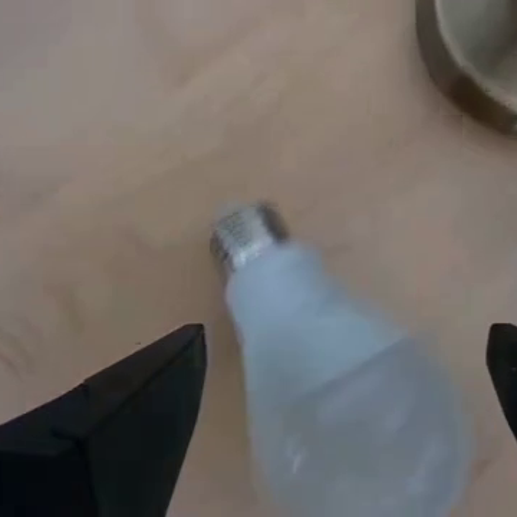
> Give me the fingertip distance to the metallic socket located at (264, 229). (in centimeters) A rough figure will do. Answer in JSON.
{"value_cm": 6}
